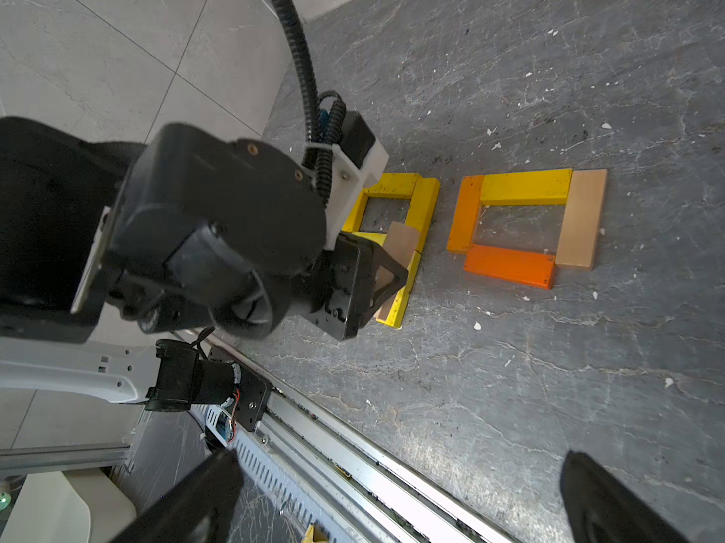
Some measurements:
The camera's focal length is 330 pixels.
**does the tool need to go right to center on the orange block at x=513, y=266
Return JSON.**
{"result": true}

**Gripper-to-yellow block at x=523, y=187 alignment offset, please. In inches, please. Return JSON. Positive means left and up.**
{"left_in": -4.7, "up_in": 0.4}

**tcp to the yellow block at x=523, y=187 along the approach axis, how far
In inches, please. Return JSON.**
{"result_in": 11.3}

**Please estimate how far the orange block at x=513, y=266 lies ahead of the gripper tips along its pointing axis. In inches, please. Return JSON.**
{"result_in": 9.4}

